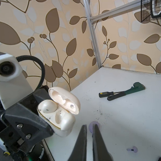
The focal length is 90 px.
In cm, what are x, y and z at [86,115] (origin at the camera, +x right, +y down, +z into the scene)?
(3.6, 17.7, 49.2)

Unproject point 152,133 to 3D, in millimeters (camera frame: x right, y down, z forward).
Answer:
(269, 186, 318)

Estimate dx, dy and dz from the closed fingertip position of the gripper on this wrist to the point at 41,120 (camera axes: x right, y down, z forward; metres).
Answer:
(-0.058, -0.001, 0.028)

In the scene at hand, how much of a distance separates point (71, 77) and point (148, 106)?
1.917 ft

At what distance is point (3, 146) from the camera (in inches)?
12.36

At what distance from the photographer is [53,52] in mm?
673

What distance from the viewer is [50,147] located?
424 mm

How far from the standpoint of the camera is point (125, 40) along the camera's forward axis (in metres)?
0.645

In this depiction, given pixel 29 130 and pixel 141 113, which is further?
pixel 141 113

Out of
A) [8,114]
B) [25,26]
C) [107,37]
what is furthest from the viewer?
[107,37]

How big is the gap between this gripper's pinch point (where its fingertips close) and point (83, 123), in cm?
39.6

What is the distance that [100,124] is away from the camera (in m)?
0.423

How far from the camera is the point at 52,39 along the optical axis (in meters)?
0.650

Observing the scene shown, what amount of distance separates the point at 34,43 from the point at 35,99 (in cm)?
52.5

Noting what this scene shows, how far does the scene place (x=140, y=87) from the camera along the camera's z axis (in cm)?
48.8

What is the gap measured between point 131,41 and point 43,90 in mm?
679

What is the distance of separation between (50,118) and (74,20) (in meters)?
0.781

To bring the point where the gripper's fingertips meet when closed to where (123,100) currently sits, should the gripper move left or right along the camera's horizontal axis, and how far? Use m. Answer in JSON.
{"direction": "right", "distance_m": 0.233}

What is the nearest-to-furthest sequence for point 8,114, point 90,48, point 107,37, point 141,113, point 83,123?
point 8,114
point 141,113
point 83,123
point 107,37
point 90,48

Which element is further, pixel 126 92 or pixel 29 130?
pixel 126 92

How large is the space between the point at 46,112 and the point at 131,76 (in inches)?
26.30

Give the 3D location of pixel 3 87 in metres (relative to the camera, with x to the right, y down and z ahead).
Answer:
(-0.120, 0.011, 0.157)

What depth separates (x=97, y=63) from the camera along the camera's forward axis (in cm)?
96.6

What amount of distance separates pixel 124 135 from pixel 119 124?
0.050 metres

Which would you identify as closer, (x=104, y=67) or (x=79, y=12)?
(x=79, y=12)

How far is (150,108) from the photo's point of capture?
0.392m

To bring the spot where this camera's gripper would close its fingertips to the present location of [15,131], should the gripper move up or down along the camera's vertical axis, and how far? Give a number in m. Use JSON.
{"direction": "down", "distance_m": 0.030}
